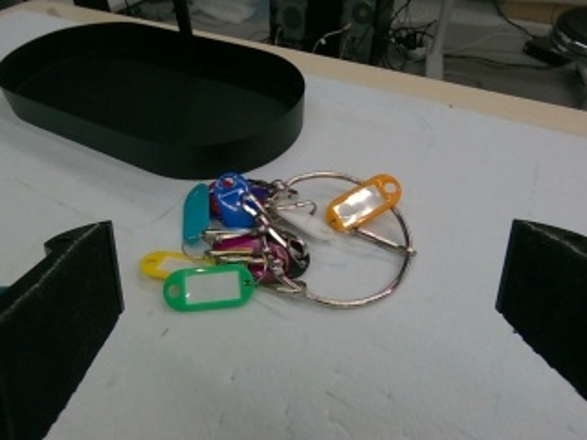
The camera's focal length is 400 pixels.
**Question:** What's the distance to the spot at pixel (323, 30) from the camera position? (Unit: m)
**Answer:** 1.690 meters

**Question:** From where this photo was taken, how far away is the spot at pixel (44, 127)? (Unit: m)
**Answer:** 0.316 meters

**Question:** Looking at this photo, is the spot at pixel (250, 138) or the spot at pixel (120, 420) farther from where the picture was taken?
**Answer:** The spot at pixel (250, 138)

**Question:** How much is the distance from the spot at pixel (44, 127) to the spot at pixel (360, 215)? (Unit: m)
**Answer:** 0.268 meters

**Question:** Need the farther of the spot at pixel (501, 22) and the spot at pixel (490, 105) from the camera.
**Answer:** The spot at pixel (501, 22)

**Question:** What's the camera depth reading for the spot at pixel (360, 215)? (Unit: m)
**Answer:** 0.243 meters

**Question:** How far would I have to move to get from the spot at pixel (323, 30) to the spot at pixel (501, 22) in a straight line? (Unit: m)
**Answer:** 1.153 meters

